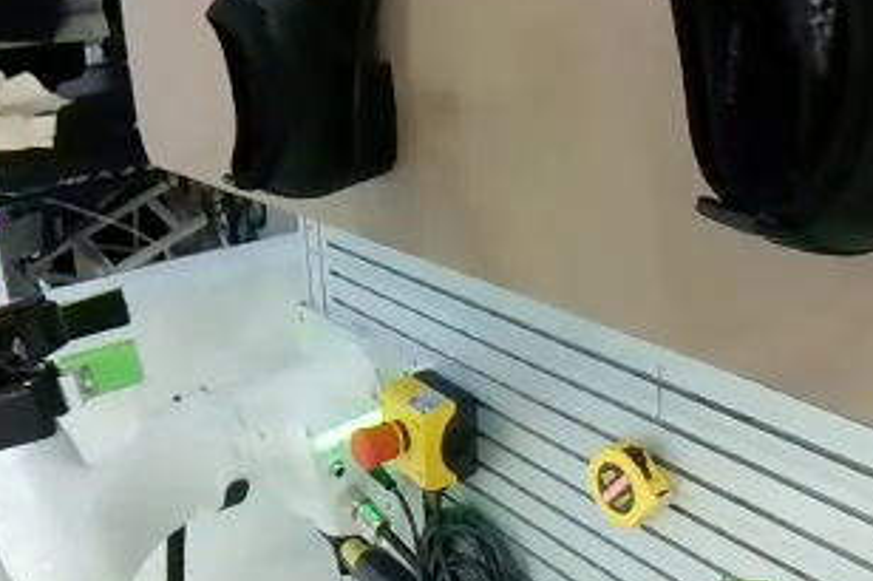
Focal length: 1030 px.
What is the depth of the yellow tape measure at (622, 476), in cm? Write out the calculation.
Physical size: about 5.6 cm
Endpoints: (604, 452), (650, 513)
Size in the image = sqrt((650 - 604)^2 + (513 - 452)^2) = 76 px
Depth = focal length * physical size / size in the image = 1030 * 5.6 / 76 = 75.9 cm
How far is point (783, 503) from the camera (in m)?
0.62
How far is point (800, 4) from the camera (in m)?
0.27
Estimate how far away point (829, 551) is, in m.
0.59
